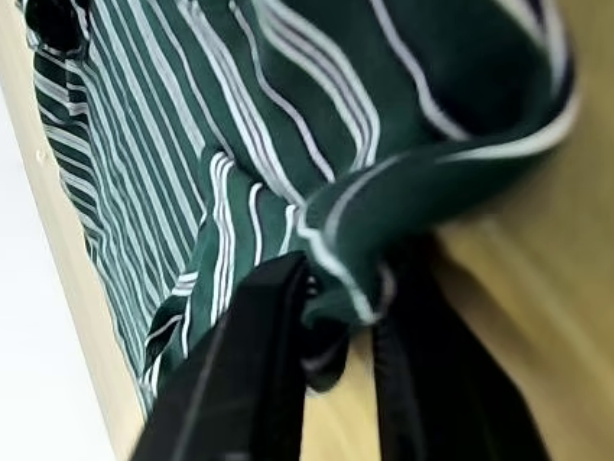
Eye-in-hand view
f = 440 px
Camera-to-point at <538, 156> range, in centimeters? 6.6 centimetres.
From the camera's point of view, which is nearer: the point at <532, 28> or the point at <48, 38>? The point at <532, 28>.
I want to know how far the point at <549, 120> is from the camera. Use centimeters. 6.3 centimetres.
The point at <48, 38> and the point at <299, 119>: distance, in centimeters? 24.3 centimetres.
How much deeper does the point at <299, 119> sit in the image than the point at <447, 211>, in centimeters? 3.0 centimetres.
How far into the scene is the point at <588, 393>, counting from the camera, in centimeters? 7.6 centimetres.
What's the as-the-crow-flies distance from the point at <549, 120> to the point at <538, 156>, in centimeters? 0.6 centimetres.
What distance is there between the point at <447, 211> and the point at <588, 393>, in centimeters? 4.0 centimetres.
